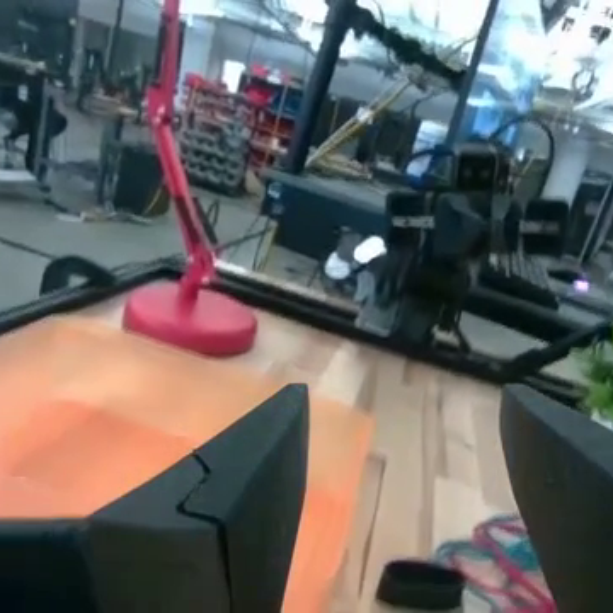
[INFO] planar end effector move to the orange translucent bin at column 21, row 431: left by 20 cm, down by 11 cm
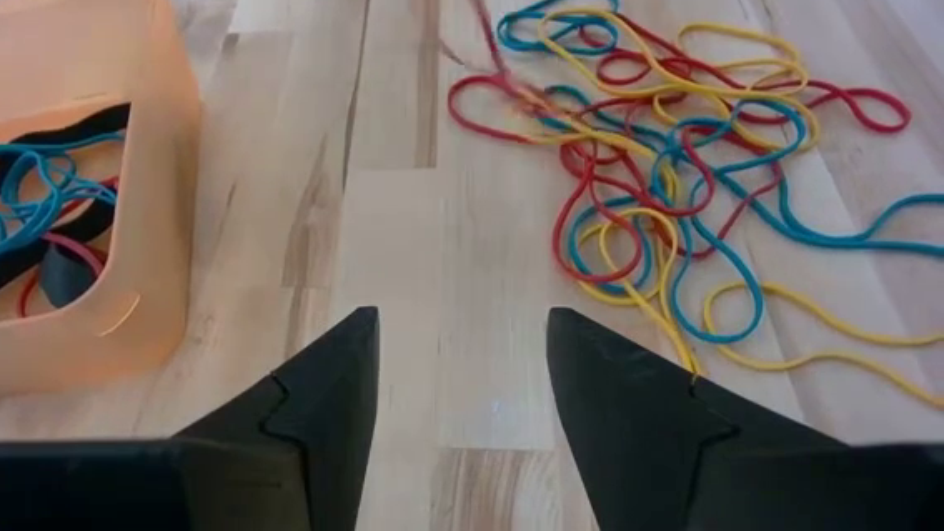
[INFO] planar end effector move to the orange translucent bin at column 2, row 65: left by 23 cm, up by 4 cm
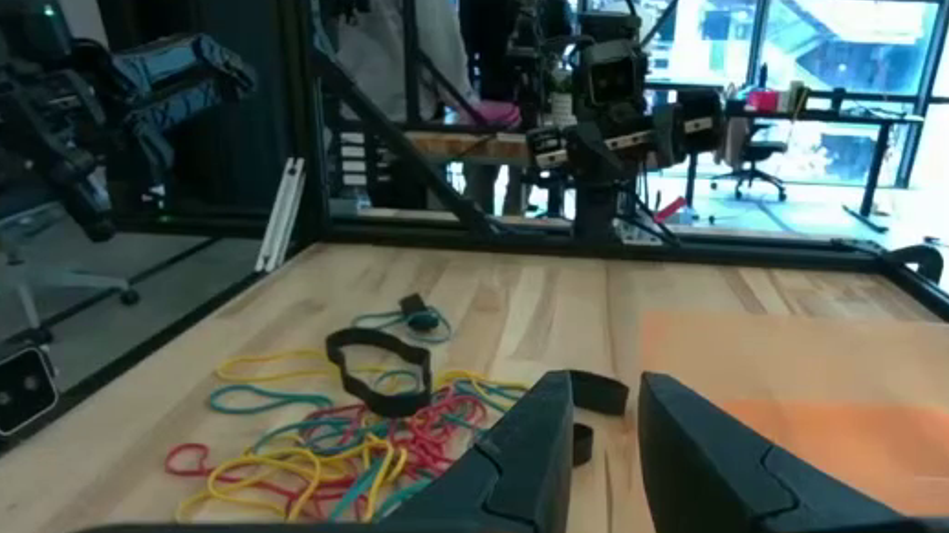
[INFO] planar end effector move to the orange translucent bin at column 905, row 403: right by 25 cm, down by 17 cm
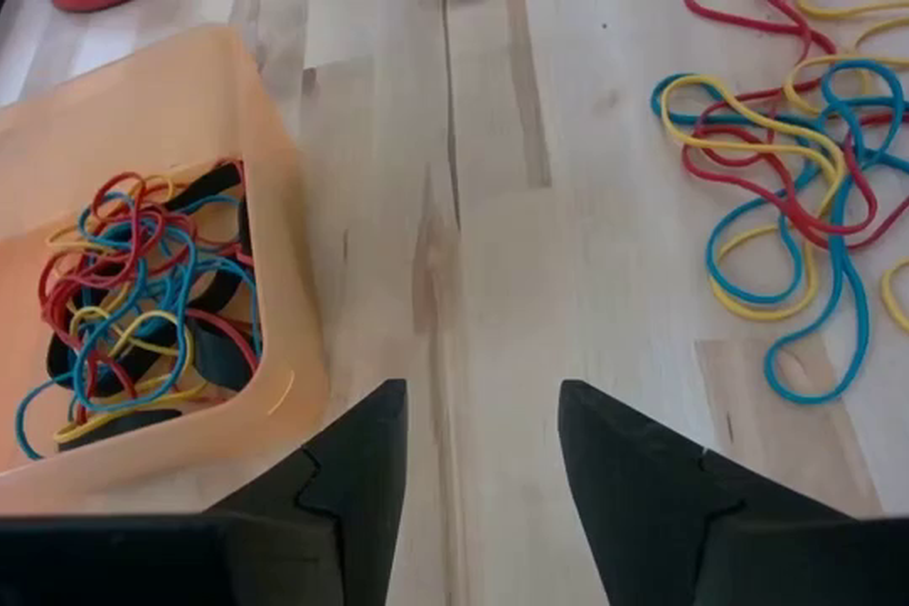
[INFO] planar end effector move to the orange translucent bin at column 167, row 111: left by 15 cm, up by 6 cm
